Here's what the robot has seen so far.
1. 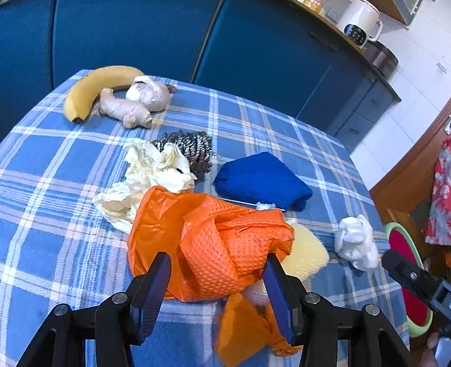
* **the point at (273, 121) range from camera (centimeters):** 34
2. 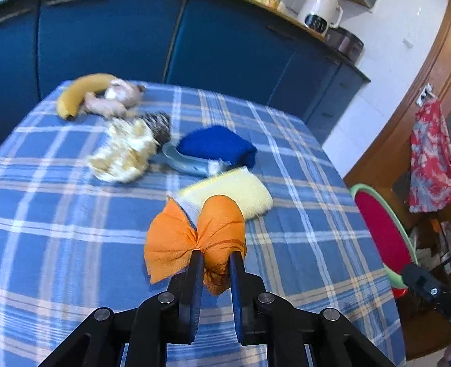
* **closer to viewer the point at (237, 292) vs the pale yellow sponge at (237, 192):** point at (237, 292)
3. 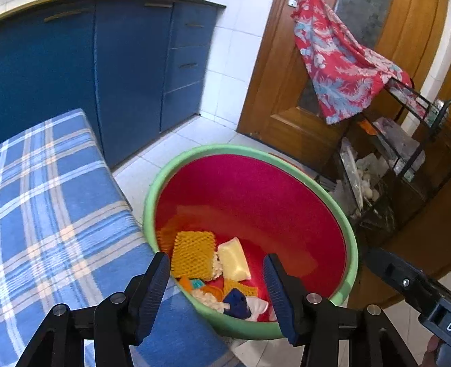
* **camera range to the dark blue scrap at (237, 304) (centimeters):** 28
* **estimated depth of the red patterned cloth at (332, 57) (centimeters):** 67
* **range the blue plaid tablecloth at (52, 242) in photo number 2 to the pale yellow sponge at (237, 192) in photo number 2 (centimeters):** 17
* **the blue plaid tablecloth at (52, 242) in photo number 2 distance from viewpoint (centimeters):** 12
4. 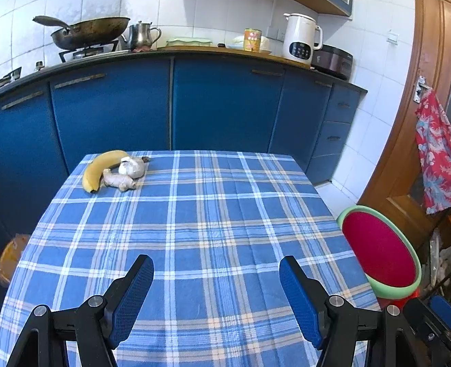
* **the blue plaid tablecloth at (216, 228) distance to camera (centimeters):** 32
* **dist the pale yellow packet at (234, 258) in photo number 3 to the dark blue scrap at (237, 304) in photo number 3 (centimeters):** 13
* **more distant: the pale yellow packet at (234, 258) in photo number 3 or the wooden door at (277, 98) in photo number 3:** wooden door
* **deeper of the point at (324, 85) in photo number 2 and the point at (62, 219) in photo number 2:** point at (324, 85) in photo number 2
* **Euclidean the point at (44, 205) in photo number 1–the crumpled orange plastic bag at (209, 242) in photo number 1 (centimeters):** 14
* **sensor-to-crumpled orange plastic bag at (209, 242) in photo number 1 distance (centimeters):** 11
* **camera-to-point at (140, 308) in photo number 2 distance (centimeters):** 7
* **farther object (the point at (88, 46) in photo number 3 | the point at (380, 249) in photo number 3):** point at (88, 46) in photo number 3
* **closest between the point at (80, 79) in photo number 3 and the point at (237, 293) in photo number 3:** point at (237, 293) in photo number 3
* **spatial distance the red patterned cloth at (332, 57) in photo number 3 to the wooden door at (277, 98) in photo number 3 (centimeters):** 45
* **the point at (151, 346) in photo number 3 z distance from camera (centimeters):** 10
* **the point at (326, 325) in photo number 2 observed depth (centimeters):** 6
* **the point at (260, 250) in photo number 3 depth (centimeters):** 40
